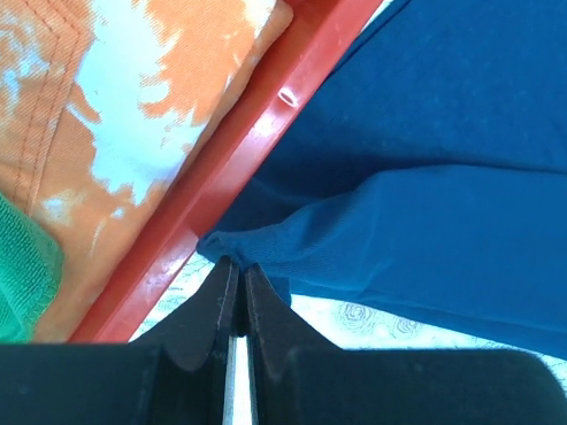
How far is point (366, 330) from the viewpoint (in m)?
0.311

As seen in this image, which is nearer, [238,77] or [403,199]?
[238,77]

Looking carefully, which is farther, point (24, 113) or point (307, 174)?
point (307, 174)

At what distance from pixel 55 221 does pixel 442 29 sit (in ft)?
0.744

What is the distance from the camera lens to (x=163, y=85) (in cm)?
16.6

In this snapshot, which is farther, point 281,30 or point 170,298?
point 170,298

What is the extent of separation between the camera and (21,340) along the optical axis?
0.603ft

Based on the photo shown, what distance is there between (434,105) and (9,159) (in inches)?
9.06

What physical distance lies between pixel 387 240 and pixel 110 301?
0.176 metres

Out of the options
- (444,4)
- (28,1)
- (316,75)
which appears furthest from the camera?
(444,4)

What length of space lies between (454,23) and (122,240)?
216mm

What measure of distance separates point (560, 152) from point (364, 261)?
155 mm

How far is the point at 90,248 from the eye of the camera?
7.25 inches

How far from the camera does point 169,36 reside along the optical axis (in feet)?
0.531

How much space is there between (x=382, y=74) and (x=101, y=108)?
0.541 feet

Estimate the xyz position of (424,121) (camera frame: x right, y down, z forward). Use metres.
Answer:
(0.085, -0.055, 0.280)

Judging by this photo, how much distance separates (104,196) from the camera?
0.176 meters

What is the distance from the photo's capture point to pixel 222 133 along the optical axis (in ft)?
0.610

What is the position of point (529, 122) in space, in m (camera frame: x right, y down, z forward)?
(0.157, -0.058, 0.301)

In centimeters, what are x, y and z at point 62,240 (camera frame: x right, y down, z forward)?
(-9.2, 1.2, 18.1)

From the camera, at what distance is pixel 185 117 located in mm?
174

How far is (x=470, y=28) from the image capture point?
266 millimetres

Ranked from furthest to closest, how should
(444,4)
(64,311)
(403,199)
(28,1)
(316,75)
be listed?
(403,199) → (444,4) → (64,311) → (316,75) → (28,1)
